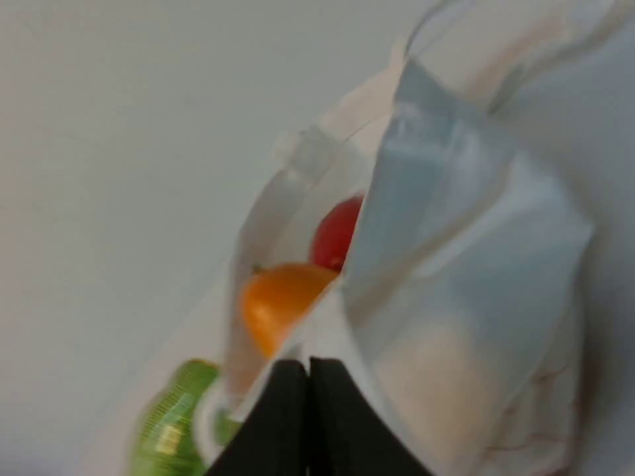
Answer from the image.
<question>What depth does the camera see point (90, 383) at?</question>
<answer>Depth: 77.4 cm.</answer>
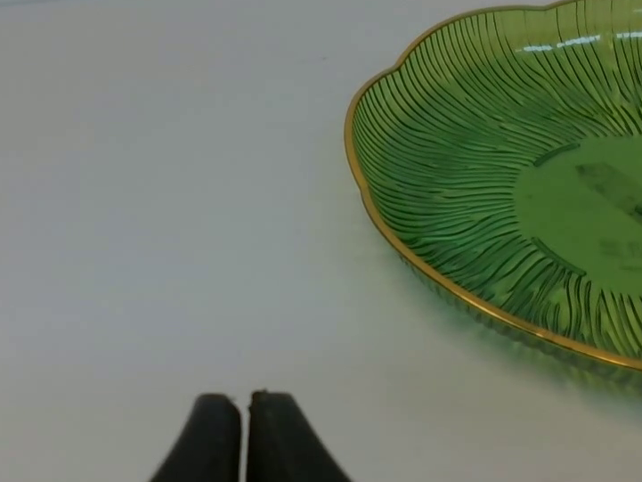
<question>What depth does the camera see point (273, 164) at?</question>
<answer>Depth: 39.7 cm.</answer>
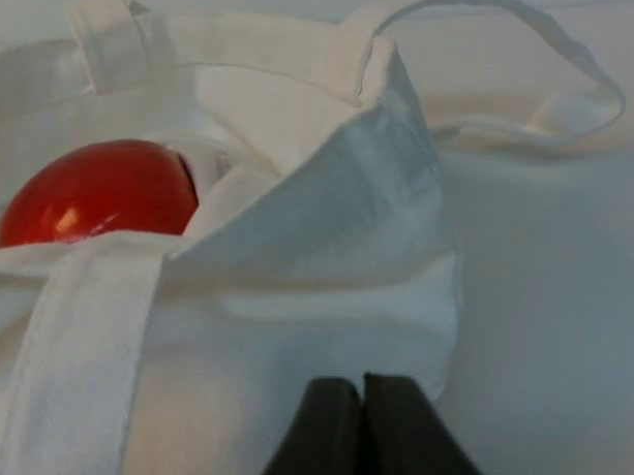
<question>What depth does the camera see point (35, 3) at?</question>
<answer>Depth: 57.4 cm.</answer>
